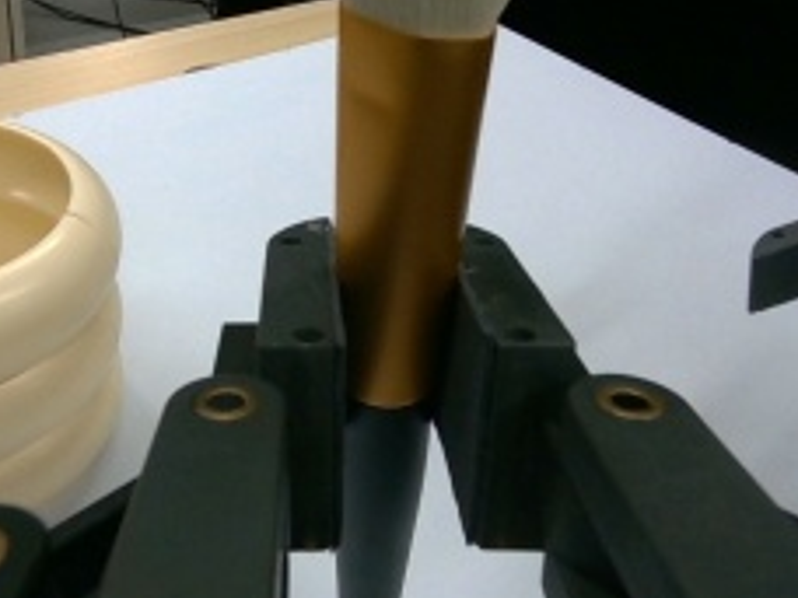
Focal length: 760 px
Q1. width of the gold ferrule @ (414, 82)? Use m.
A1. Just about 0.014 m.

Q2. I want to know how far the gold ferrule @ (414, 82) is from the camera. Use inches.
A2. 3.0 in.

